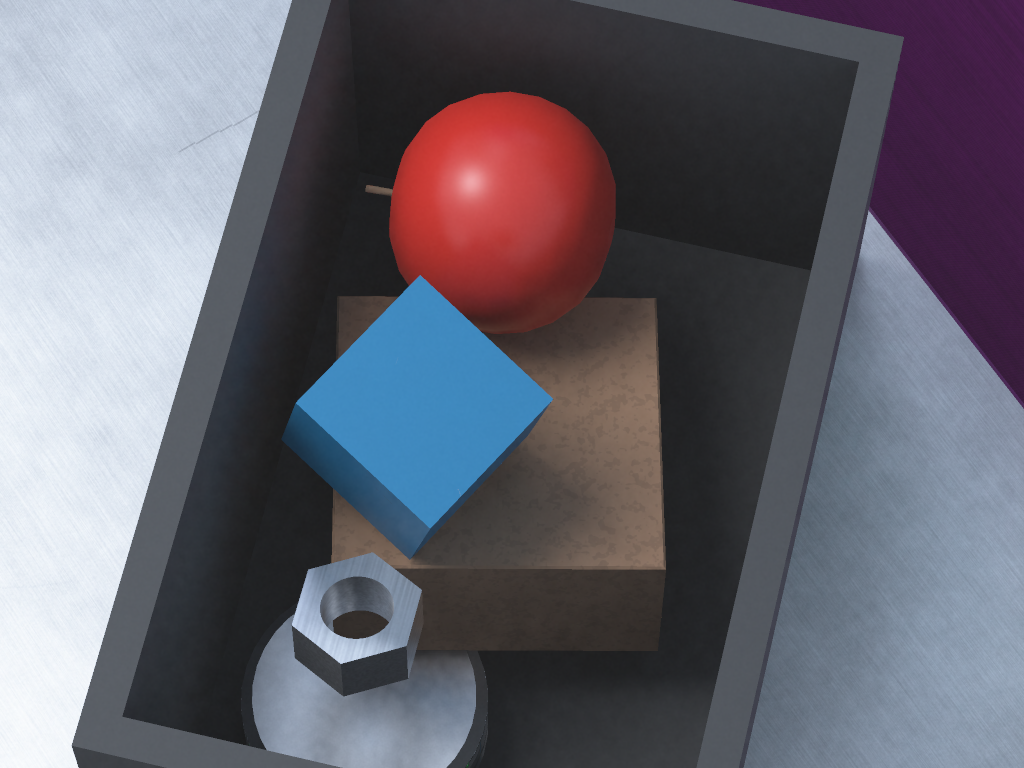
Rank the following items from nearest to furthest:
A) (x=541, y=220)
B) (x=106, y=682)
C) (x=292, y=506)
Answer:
(x=106, y=682) < (x=541, y=220) < (x=292, y=506)

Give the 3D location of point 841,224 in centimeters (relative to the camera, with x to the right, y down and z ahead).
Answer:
(10.7, -5.2, 127.9)

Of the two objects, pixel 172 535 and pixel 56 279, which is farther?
pixel 56 279

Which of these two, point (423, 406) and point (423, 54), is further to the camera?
point (423, 54)

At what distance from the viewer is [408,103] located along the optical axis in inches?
55.47

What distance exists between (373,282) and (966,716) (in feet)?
0.881

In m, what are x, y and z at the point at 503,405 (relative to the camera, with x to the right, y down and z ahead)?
(-0.003, 0.007, 1.267)

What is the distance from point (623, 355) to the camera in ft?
4.466

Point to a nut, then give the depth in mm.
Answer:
[350,594], 1306 mm

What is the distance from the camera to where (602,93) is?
4.482ft

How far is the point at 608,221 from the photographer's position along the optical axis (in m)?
1.331

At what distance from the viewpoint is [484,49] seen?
1357 millimetres

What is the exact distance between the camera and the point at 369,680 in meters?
1.292

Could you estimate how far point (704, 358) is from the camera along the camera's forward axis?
144.2 cm

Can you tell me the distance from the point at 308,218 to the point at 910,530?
246 millimetres

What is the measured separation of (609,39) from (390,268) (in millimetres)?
165

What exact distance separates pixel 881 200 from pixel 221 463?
0.872 metres

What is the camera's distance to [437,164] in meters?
1.314
